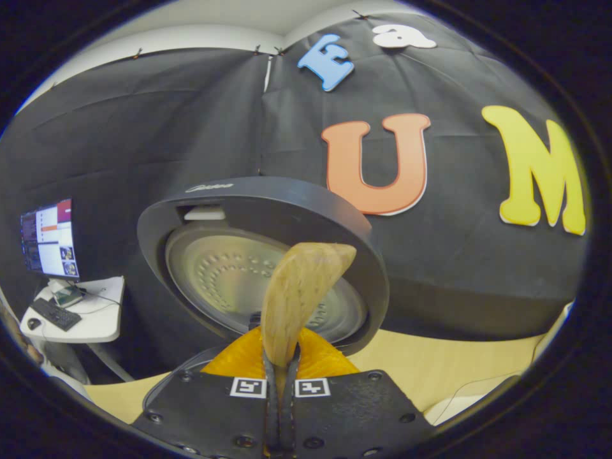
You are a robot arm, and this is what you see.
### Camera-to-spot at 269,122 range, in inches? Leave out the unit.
34.6

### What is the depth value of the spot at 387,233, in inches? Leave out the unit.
21.4

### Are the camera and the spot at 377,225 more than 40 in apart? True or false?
False

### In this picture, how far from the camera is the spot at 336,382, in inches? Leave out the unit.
2.4

